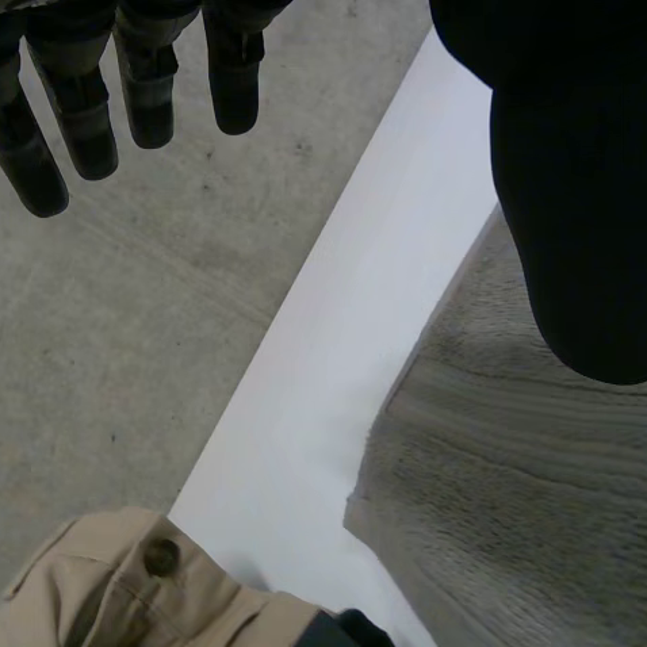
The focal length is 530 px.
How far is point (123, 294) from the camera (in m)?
0.612
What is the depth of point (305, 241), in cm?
67.4
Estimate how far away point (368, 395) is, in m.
0.344
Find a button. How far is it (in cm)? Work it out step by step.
Position in the image: (163, 555)
Edges: (161, 538), (161, 577)
Span in pixels = 577 - 538 = 39 px
True span ~ 1.9 cm
Depth = focal length * true span / span in pixels = 530 * 1.9 / 39 = 25.8 cm
